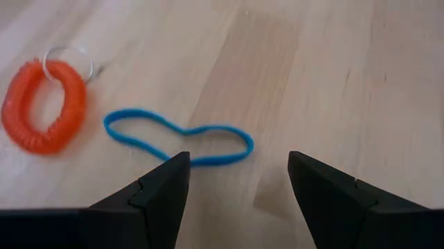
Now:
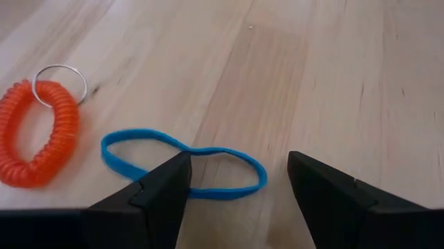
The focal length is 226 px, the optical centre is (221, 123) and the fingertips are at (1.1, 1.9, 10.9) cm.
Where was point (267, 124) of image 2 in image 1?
[258, 103]
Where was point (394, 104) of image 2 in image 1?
[376, 89]
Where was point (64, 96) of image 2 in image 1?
[73, 75]
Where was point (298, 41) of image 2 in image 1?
[291, 28]
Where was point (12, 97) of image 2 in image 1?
[24, 75]
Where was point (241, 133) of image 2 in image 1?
[234, 110]
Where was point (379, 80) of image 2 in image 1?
[364, 67]
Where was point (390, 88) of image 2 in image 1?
[373, 74]
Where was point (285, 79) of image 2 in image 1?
[276, 63]
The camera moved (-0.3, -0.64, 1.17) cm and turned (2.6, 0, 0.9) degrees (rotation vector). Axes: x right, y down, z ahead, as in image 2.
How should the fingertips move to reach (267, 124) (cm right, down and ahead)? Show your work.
Same point in image 1: (258, 103)
Lens distortion: small, but the shift is too small to rely on once the turn is undone
Depth by eye ≈ 12.1 cm
Right of the camera = (x - centre x) * depth / focal length = (267 - 221) * 12.1 / 226 = 2.5 cm
Down from the camera = (y - centre y) * depth / focal length = (124 - 123) * 12.1 / 226 = 0.1 cm
From the fingertips = (right, down, depth) - fingertips = (2.5, 0.1, 12.1) - (1.1, 1.9, 10.9) = (1.4, -1.8, 1.2) cm
Would closing now pinch that exact spot? no
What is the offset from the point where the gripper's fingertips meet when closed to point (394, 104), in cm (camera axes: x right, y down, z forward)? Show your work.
Same point in image 1: (376, 89)
Lens distortion: small
With the camera's turn undone = (376, 89) rotated by (-2.6, 0, -0.9) degrees = (375, 97)
Parallax in x = 375 - 394 = -19 px
Pixels from centre = 375 - 221 = 154 px
Depth = (focal length * move right - pixels from centre * move ahead) / parallax = (226 * (-0.3) - 154 * 1.17) / (-19) = (-67.8 - 180.18) / (-19) = -247.98 / (-19) = 13.1 cm
Right of the camera = (x - centre x) * depth / focal length = (394 - 221) * 13.1 / 226 = 10.0 cm
Down from the camera = (y - centre y) * depth / focal length = (104 - 123) * 13.1 / 226 = -1.1 cm
From the fingertips = (right, down, depth) - fingertips = (10.0, -1.1, 13.1) - (1.1, 1.9, 10.9) = (8.9, -3.0, 2.2) cm
Would closing now pinch that exact spot? no
